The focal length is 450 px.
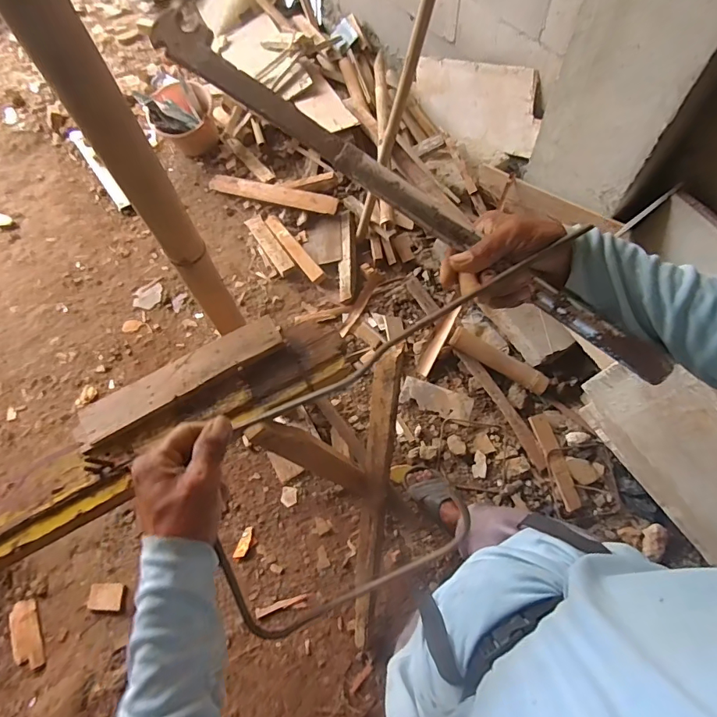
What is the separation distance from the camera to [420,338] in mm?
1624

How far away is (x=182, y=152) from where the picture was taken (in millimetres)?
2028

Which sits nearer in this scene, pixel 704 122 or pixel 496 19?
pixel 704 122

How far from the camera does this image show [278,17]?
7.082 ft

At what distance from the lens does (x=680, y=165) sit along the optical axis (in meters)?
1.210

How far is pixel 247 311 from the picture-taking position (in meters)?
1.727

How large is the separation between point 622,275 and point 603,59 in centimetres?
109.4

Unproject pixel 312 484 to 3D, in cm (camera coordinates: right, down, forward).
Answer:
(-14.1, 39.9, 147.1)

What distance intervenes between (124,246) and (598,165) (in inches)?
70.21

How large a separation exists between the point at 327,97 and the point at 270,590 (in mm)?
1854

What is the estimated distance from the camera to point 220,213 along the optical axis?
6.340ft

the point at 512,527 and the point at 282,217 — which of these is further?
the point at 282,217

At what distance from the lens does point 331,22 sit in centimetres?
223.7

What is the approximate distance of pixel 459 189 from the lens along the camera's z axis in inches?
64.35

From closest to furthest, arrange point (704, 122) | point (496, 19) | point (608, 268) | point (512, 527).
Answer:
point (608, 268) < point (512, 527) < point (704, 122) < point (496, 19)

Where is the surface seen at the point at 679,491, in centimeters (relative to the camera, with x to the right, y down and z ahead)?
(91.0, 37.4, 123.8)

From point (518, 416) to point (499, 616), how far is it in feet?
3.596

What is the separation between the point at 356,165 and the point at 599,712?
415 mm

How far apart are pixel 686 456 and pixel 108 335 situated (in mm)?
1915

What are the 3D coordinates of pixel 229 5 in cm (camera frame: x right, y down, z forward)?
(-63.6, -176.0, 222.3)

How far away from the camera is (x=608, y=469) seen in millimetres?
1422

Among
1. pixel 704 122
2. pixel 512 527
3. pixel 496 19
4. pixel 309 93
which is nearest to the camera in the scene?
pixel 512 527

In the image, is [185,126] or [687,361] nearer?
[687,361]
